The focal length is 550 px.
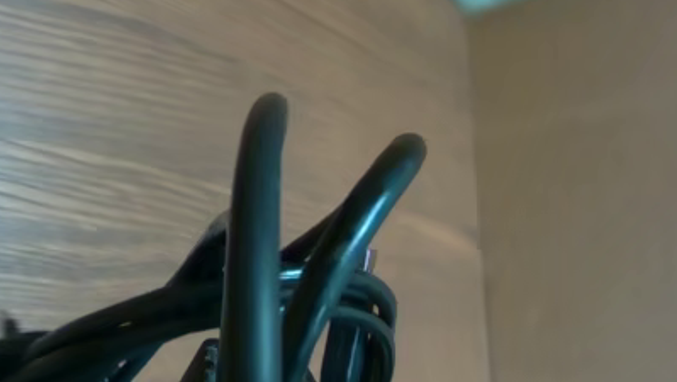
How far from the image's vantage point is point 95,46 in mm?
392

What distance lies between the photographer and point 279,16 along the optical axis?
1.857 ft

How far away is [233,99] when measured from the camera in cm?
50.0

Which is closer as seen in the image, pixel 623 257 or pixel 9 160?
pixel 9 160

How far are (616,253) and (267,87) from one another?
1.699 ft

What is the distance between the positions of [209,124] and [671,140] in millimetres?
591

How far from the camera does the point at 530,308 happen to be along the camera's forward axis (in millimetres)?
825

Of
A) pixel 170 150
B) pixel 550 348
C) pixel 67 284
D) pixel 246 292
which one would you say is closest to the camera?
pixel 246 292

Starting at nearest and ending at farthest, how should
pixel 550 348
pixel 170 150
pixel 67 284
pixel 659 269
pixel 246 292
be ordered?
pixel 246 292 < pixel 67 284 < pixel 170 150 < pixel 659 269 < pixel 550 348

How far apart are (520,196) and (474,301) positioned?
0.168 meters

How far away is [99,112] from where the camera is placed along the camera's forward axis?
389 mm

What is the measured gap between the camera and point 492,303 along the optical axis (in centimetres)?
86.0

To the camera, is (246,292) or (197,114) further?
(197,114)

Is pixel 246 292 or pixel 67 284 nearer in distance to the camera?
pixel 246 292

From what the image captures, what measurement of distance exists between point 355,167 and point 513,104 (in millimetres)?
350

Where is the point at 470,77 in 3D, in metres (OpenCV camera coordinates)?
(0.208, -0.184, 0.918)

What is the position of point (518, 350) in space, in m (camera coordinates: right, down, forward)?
(0.250, 0.226, 0.830)

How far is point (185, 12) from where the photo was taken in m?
0.467

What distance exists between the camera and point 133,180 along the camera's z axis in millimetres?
405

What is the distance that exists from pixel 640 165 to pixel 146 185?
637 millimetres

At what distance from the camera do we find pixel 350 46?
2.182 ft

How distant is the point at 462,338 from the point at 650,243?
0.860 ft

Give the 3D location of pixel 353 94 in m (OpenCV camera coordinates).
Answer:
(0.015, -0.114, 0.656)
